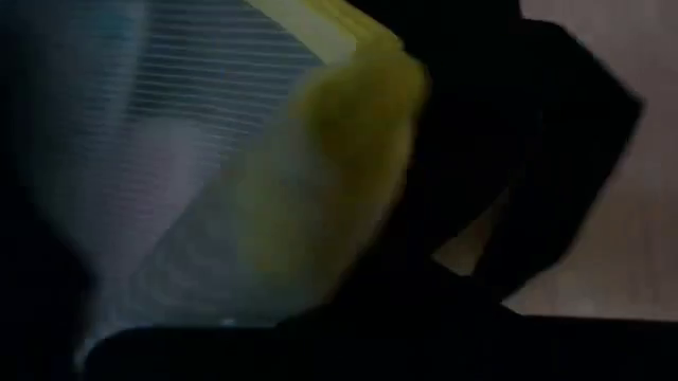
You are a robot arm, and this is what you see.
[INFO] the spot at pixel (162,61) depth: 14 cm
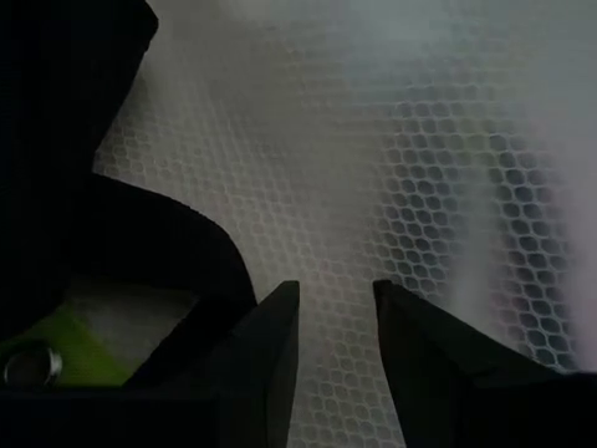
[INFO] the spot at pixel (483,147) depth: 15 cm
